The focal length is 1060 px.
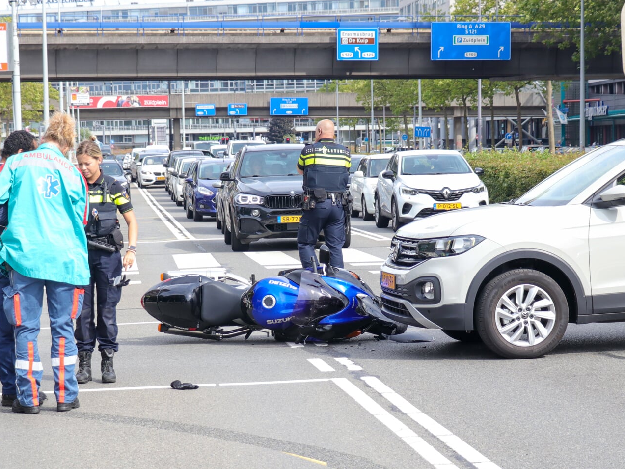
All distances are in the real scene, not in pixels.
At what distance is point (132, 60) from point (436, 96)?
28096 mm

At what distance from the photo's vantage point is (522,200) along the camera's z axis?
9.04 m

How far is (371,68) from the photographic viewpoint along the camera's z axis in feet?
151

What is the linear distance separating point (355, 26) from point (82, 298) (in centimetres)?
3849

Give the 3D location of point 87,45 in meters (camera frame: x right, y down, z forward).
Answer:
(-9.55, -8.01, 44.61)

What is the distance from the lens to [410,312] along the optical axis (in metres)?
8.26

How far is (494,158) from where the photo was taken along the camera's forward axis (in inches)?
1068

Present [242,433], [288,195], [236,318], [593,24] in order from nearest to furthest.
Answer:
[242,433]
[236,318]
[288,195]
[593,24]

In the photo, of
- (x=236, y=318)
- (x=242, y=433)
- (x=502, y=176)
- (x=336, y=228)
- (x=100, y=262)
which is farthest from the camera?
(x=502, y=176)

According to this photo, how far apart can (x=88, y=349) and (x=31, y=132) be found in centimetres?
164

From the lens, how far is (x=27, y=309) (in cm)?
655

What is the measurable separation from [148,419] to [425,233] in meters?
2.90

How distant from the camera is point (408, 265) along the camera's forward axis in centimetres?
844

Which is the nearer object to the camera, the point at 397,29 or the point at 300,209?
the point at 300,209

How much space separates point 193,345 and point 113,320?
1833mm

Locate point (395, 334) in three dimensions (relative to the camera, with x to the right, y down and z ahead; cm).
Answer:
(74, 88, 933)

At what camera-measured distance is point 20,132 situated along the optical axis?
703cm

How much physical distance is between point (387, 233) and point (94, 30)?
26841 millimetres

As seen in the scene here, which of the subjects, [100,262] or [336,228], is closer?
[100,262]

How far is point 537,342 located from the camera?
820 centimetres

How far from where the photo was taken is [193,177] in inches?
1232

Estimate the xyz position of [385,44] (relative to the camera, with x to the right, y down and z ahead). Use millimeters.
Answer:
(3162, -8192, 45655)

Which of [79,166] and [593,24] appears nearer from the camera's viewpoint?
[79,166]
